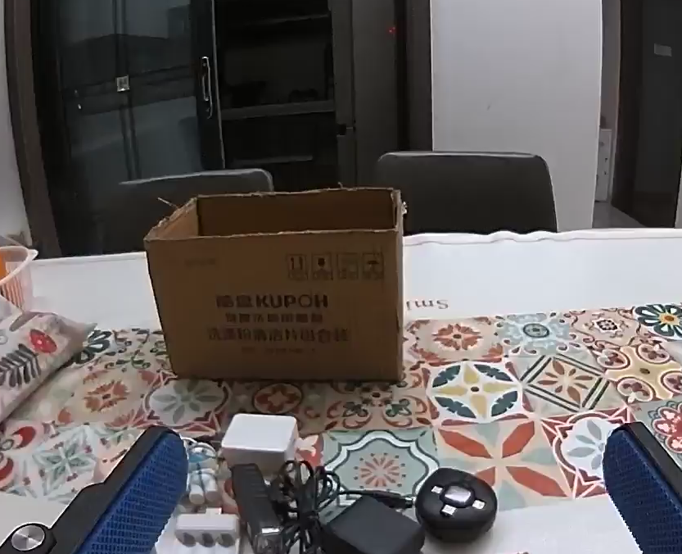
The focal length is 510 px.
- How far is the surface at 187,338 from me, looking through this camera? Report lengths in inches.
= 18.1
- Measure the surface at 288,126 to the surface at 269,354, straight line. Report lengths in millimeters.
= 3232
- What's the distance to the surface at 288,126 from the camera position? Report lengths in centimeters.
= 346.8
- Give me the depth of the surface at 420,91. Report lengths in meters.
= 1.503
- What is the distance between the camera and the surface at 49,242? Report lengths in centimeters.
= 181.1
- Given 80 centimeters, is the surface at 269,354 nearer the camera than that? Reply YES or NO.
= YES
